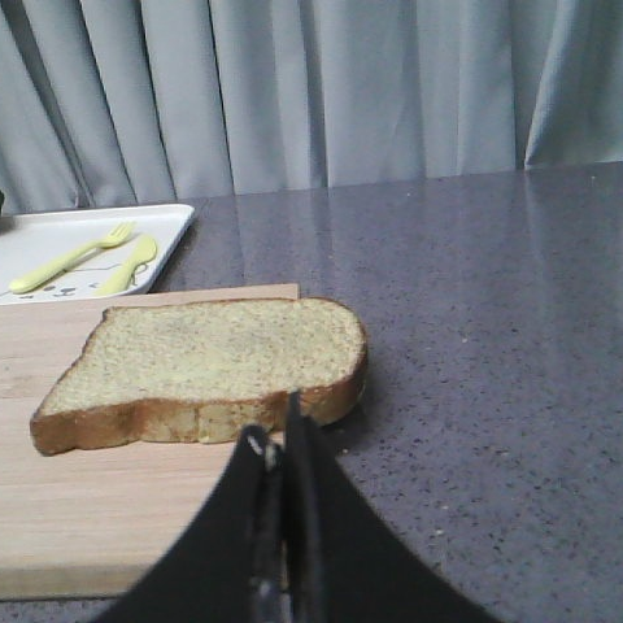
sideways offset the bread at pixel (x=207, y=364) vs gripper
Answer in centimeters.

3.3 to the left

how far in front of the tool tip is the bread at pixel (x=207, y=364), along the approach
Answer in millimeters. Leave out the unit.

166

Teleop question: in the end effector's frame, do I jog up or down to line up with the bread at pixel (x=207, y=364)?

down

